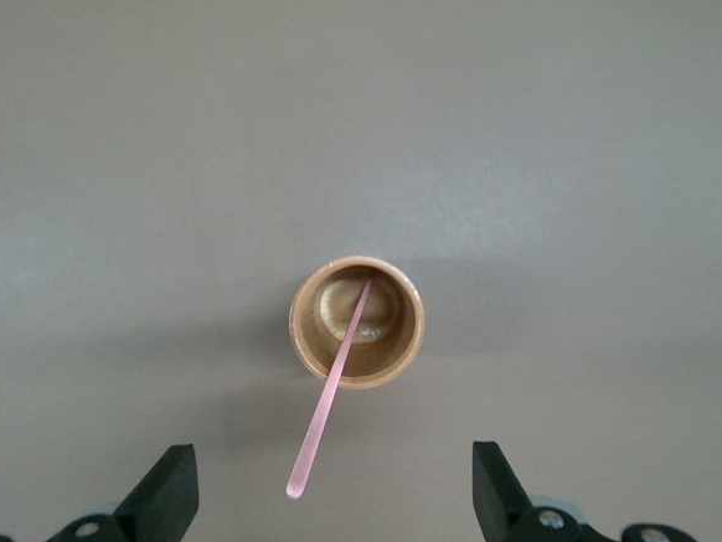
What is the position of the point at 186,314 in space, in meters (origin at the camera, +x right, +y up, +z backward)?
(-0.151, -0.038, -0.416)

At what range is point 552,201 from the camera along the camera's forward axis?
40.8 cm

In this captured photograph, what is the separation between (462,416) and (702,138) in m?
0.315

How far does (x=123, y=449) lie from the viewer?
41.9cm

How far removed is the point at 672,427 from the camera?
0.409 metres

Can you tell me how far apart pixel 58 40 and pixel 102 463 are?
36.9cm

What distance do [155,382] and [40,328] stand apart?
11.2 centimetres

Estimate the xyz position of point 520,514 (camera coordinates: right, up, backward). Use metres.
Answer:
(0.037, -0.057, -0.111)

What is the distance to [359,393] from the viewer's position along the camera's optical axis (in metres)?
0.414

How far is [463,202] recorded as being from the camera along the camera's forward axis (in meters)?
0.409

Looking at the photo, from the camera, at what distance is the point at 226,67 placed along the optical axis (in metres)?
0.411

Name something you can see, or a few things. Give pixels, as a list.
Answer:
- cup (403, 339)
- stick (329, 395)

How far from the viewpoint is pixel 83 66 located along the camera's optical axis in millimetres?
413

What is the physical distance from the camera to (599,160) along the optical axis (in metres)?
0.406

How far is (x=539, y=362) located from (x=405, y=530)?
18.8 centimetres
